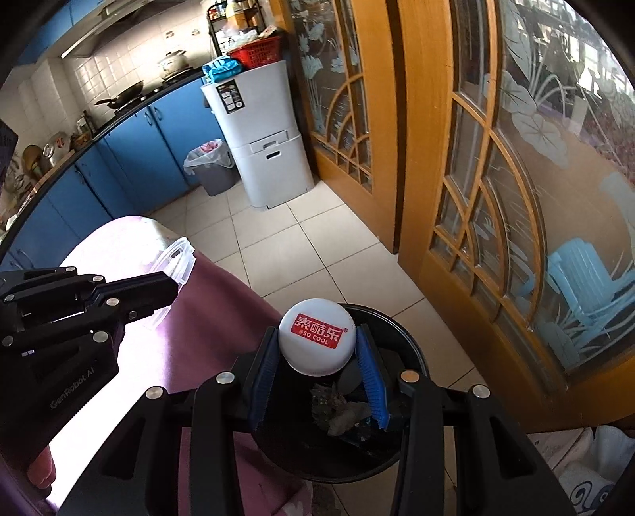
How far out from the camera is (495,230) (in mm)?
387

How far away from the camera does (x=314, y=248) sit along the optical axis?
1003 millimetres

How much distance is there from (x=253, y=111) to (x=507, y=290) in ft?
3.464

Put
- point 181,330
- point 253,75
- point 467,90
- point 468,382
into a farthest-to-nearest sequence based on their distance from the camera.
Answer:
1. point 253,75
2. point 468,382
3. point 467,90
4. point 181,330

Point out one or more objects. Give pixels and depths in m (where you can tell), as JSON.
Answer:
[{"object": "lid", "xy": [179, 258]}, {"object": "open black trash bin", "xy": [413, 349], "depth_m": 0.247}, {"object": "red label", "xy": [316, 336], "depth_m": 0.114}]

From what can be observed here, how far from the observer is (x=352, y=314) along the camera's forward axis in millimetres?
301

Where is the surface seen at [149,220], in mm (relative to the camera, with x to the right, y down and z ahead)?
(-231, -68, 273)

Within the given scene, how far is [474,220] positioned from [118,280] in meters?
0.569

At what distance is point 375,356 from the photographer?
9.2 centimetres

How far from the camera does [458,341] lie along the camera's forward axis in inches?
25.87

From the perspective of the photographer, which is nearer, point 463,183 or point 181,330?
point 181,330

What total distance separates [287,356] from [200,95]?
164.4cm

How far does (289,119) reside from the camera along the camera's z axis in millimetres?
927

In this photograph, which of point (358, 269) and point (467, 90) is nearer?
point (467, 90)

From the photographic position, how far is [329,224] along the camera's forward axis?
106.6 cm

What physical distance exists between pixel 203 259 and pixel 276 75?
0.891m

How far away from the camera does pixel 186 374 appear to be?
0.154 meters

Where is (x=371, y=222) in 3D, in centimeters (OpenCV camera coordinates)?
(21.8, -18.8, 94.9)
